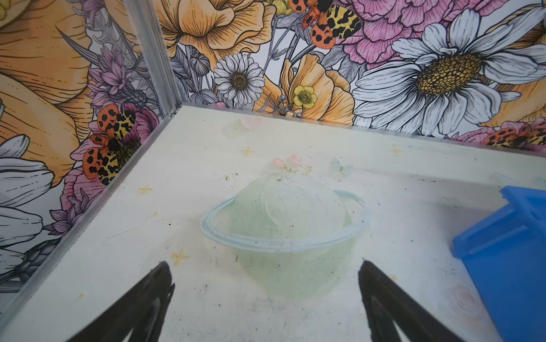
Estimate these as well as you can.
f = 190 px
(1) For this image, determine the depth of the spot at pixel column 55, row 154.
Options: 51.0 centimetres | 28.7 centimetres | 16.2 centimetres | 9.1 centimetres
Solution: 28.7 centimetres
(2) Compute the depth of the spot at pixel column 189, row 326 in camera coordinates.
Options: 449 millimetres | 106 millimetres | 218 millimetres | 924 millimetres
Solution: 218 millimetres
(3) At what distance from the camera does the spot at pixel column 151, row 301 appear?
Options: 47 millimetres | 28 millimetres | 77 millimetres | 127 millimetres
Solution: 77 millimetres
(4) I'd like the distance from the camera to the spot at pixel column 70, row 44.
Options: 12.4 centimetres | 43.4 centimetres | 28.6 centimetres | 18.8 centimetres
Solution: 28.6 centimetres
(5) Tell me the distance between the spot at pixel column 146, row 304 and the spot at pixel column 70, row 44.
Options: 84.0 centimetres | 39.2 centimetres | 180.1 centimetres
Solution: 39.2 centimetres
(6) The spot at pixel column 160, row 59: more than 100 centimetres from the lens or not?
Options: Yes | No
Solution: No
